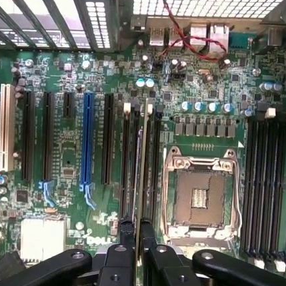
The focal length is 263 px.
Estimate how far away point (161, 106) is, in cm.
24.4
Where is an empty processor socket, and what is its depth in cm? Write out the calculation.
Location: (198, 195)
Edge pixels: (197, 226), (201, 170)
Apparent span = √((201 − 197)² + (226 − 170)²) = 56 px
True span ≈ 5.7 cm
Distance = focal length × true span ÷ apparent span = 263 × 5.7 ÷ 56 = 26.8 cm
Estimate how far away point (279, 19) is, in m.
0.219
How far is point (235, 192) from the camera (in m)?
0.263
